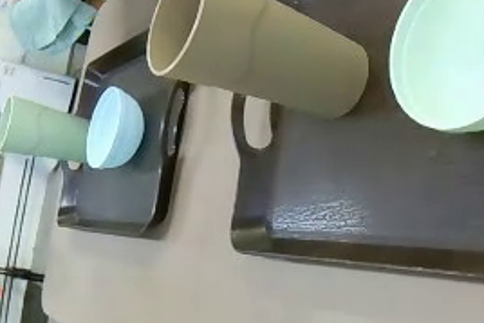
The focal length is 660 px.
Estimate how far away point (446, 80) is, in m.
0.398
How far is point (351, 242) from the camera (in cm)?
50.1
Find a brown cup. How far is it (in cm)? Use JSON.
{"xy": [219, 35], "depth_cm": 42.5}
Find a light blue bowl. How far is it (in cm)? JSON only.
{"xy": [116, 123], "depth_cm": 82.4}
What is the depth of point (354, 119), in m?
0.516
